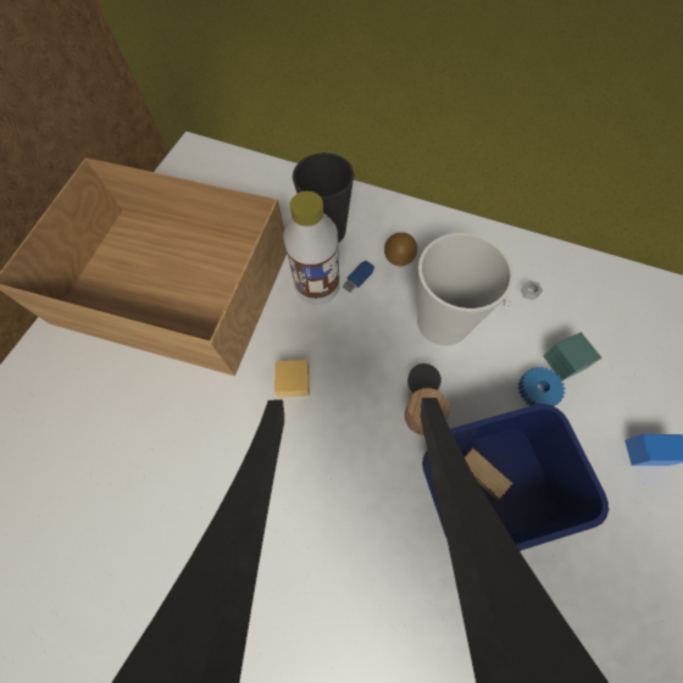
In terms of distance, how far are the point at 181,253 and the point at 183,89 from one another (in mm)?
1522

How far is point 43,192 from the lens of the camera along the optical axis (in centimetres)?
51.8

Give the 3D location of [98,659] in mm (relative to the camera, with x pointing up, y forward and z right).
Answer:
(-268, 354, -205)

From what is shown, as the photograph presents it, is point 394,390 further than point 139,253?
No

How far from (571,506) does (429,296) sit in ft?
0.730

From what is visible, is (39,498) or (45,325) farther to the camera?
(45,325)

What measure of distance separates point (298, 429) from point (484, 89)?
172.3cm

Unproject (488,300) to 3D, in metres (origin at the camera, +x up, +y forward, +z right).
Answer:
(0.041, 0.425, 0.149)

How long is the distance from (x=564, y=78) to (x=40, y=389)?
2.016 metres

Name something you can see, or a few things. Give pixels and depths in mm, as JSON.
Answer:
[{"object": "cylinder", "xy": [415, 407], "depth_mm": 404}, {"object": "cap", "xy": [423, 377], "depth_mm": 439}, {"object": "gear", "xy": [547, 382], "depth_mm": 433}, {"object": "cup", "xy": [460, 283], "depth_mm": 458}, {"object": "block", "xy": [292, 378], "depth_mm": 435}, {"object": "bin", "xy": [534, 475], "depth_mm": 405}]

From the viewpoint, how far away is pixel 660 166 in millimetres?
1450

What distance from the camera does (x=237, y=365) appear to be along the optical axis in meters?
0.455

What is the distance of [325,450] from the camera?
42.2 centimetres

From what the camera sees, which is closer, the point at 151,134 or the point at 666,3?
the point at 151,134

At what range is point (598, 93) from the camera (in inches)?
63.51

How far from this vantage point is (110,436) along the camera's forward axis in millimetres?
433

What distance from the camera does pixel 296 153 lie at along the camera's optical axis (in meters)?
1.516

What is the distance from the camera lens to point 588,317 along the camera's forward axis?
477mm
